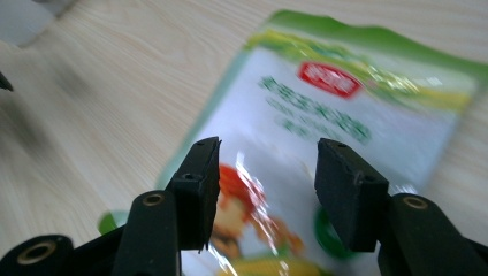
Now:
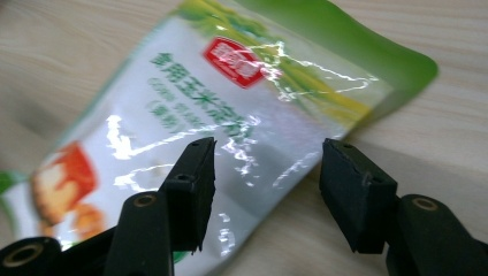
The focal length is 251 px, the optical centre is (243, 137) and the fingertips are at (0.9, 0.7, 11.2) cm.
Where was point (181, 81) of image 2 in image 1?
[293, 98]
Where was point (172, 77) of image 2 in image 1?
[284, 96]
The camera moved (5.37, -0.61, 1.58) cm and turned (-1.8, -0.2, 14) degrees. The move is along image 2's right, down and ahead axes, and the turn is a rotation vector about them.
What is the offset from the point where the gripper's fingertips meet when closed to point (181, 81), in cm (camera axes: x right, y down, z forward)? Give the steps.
Same point in image 1: (293, 98)
Lens distortion: small
Corrected for the turn = (293, 98) rotated by (1.8, 0.2, -14) degrees = (282, 79)
Parallax in x = 282 − 181 = 101 px
Pixels from centre = 282 − 243 = 39 px
Depth = (focal length × move right − pixels from centre × move ahead) / parallax = (251 × 5.37 − 39 × 1.58) / 101 = (1347.87 − 61.62) / 101 = 1286.25 / 101 = 12.7 cm
Right of the camera = (x − centre x) × depth / focal length = (181 − 243) × 12.7 / 251 = -3.1 cm
Down from the camera = (y − centre y) × depth / focal length = (81 − 137) × 12.7 / 251 = -2.8 cm
From the fingertips = (right, down, depth) − fingertips = (-3.1, -2.8, 12.7) − (0.9, 0.7, 11.2) = (-4.0, -3.5, 1.5) cm
Between the fingers? no
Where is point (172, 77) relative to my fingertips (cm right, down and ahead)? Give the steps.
Same point in image 1: (284, 96)
Lens distortion: small
Corrected for the turn = (284, 96) rotated by (1.8, 0.2, -14) degrees = (273, 79)
Parallax in x = 273 − 172 = 101 px
Pixels from centre = 273 − 243 = 30 px
Depth = (focal length × move right − pixels from centre × move ahead) / parallax = (251 × 5.37 − 30 × 1.58) / 101 = (1347.87 − 47.4) / 101 = 1300.47 / 101 = 12.9 cm
Right of the camera = (x − centre x) × depth / focal length = (172 − 243) × 12.9 / 251 = -3.6 cm
Down from the camera = (y − centre y) × depth / focal length = (77 − 137) × 12.9 / 251 = -3.1 cm
From the fingertips = (right, down, depth) − fingertips = (-3.6, -3.1, 12.9) − (0.9, 0.7, 11.2) = (-4.5, -3.8, 1.7) cm
Between the fingers? no
